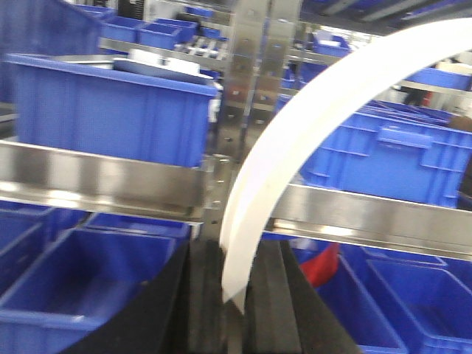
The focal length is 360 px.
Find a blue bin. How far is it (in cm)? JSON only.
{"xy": [85, 108], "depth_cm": 64.4}
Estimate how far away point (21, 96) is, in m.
0.643
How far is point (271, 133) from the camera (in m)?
0.102
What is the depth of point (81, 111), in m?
0.645
